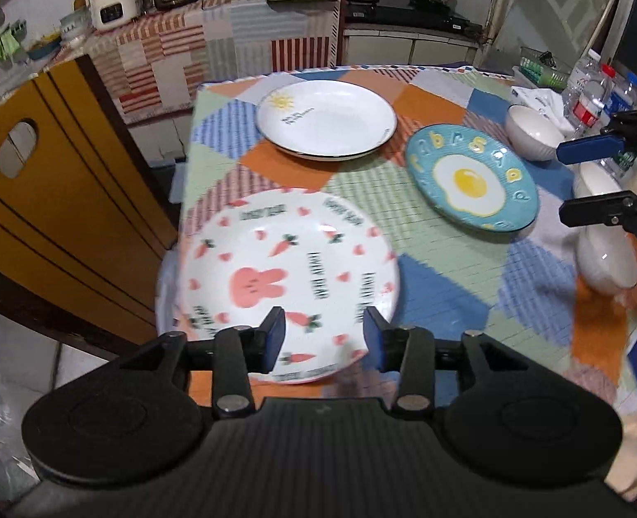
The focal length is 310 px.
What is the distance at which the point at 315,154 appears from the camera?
374 mm

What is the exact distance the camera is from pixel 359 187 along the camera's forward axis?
389 mm

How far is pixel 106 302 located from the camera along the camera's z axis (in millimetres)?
406

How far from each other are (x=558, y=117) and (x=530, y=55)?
21.6 cm

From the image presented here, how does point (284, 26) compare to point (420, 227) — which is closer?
point (420, 227)

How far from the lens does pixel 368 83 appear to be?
0.535 meters

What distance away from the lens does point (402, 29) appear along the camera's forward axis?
44.93 inches

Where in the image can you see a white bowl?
[534, 131]

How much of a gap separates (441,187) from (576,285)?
0.248 metres

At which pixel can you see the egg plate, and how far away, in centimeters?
(472,178), 39.3 centimeters

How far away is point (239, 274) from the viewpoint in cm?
31.6

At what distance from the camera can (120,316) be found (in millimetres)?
434

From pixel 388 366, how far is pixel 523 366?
1.86 inches

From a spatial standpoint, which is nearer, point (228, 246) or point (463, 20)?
point (228, 246)

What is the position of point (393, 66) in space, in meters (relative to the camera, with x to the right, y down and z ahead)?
(0.170, -0.435, 0.586)

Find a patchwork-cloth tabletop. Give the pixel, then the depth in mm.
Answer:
(441, 275), 327 mm

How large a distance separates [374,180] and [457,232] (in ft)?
0.422

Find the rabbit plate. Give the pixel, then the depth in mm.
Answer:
(276,283), 315 mm

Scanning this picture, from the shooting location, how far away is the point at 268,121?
0.430 m

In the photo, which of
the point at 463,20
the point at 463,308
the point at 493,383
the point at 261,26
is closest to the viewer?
the point at 493,383

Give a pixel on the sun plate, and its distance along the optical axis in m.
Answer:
(326,116), 0.461 m

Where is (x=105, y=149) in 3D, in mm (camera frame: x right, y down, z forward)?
(-373, -185, 417)
